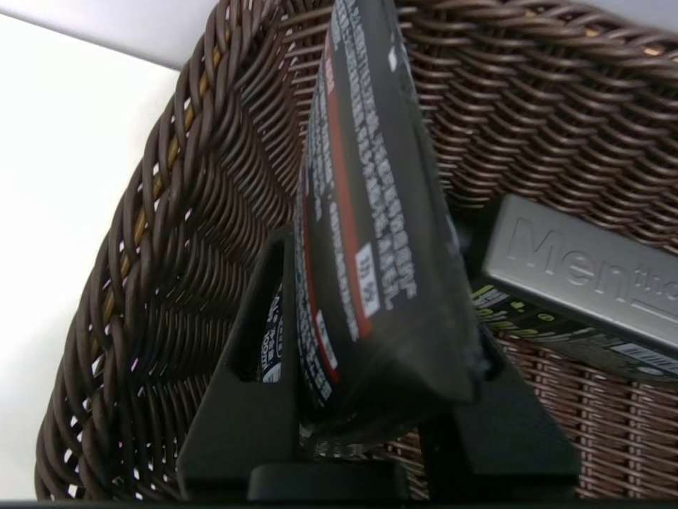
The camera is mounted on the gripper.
The camera sees the spot at pixel (263, 112) at a depth of 17.1 centimetres.
The depth at the spot at pixel (449, 196) is 24.0 centimetres.
Between the spot at pixel (116, 343) and the spot at pixel (73, 108), the nearer to the camera turns out to be the spot at pixel (116, 343).
Between the spot at pixel (449, 196) and the spot at pixel (263, 112), the distance is 11.2 centimetres.
The depth at the spot at pixel (204, 135) is 13.7 centimetres.
The spot at pixel (62, 198) has a depth from the camera of 23.4 centimetres.
The spot at pixel (310, 28) and the spot at pixel (73, 108) are 16.5 centimetres apart.
